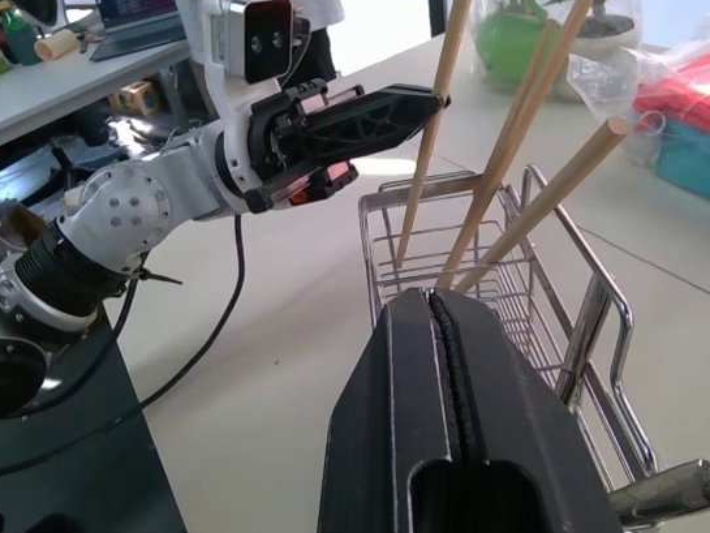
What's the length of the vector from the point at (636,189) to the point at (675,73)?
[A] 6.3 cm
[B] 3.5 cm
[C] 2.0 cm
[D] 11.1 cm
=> D
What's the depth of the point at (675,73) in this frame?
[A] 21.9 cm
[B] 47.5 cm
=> B
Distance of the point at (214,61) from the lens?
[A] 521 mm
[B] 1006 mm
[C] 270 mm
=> C
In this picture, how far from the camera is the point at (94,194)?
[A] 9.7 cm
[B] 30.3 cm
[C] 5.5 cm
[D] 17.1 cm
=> B
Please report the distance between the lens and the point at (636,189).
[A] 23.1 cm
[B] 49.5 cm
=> B
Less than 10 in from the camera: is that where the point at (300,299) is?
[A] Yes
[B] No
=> B
